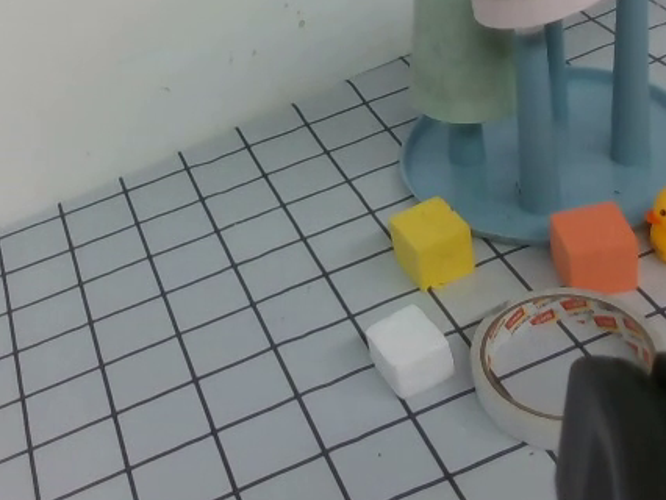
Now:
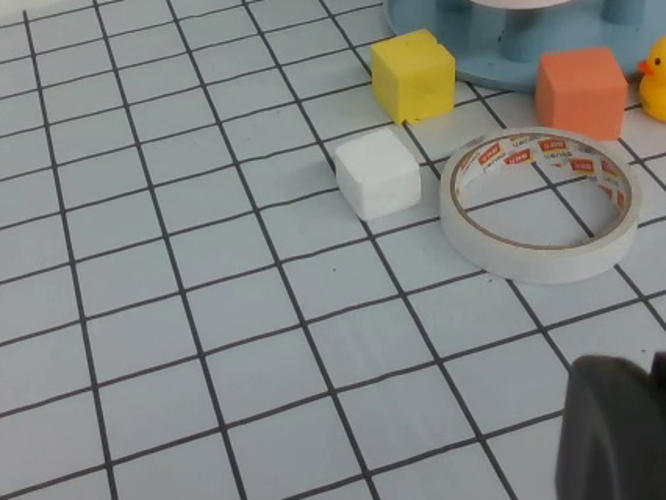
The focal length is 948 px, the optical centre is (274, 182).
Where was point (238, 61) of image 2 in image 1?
[264, 237]
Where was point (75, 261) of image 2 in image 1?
[131, 467]
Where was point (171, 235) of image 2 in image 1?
[219, 430]
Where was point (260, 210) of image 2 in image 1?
[301, 395]
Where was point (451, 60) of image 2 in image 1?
[466, 227]
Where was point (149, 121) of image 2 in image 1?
[186, 308]
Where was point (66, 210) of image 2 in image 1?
[117, 412]
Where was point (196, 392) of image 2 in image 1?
out of view
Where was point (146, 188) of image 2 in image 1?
[190, 381]
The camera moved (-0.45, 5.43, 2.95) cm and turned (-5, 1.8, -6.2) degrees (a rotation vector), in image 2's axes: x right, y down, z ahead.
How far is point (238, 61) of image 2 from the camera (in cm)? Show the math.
Match in image 1: (264, 237)
Lens distortion: small
Without the rotation = (264, 237) rotated by (5, -1.8, 6.2) degrees = (233, 151)
Disparity in y = 151 - 61 = 90 px
Pixels from centre = 151 - 182 = -31 px
Depth = (focal length * move down - pixels from centre * move ahead) / disparity = (948 * 5.43 - (-31) * 2.95) / 90 = (5147.64 - (-91.45)) / 90 = 5239.09 / 90 = 58.2 cm
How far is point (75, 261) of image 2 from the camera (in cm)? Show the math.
Match in image 1: (131, 467)
Lens distortion: small
Without the rotation = (131, 467) rotated by (5, -1.8, 6.2) degrees = (79, 362)
Disparity in y = 362 - 261 = 101 px
Pixels from centre = 362 - 182 = 180 px
Depth = (focal length * move down - pixels from centre * move ahead) / disparity = (948 * 5.43 - 180 * 2.95) / 101 = (5147.64 - 531) / 101 = 4616.64 / 101 = 45.7 cm
